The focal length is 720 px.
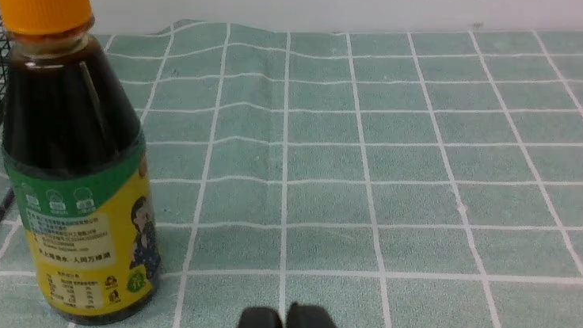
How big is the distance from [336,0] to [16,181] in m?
0.364

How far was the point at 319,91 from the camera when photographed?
50.5 centimetres

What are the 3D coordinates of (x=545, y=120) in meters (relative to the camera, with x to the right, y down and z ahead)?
(0.164, -0.029, 0.480)

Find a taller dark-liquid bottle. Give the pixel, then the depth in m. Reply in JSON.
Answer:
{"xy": [76, 137], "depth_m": 0.263}

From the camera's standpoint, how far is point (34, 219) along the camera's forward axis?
282mm

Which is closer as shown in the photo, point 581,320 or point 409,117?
point 581,320

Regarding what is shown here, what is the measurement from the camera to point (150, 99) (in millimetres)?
488

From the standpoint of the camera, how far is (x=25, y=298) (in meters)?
0.326

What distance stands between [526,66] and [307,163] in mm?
213

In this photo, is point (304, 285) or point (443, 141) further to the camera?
point (443, 141)

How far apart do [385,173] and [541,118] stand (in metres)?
0.129

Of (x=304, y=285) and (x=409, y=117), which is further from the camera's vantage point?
(x=409, y=117)

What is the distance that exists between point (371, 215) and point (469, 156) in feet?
0.293

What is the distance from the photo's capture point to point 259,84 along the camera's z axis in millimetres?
505

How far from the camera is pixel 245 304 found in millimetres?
329

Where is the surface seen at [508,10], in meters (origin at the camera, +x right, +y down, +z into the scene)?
(0.172, -0.123, 0.589)

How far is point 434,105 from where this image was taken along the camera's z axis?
0.492 m

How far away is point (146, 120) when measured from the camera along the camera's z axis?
1.527ft
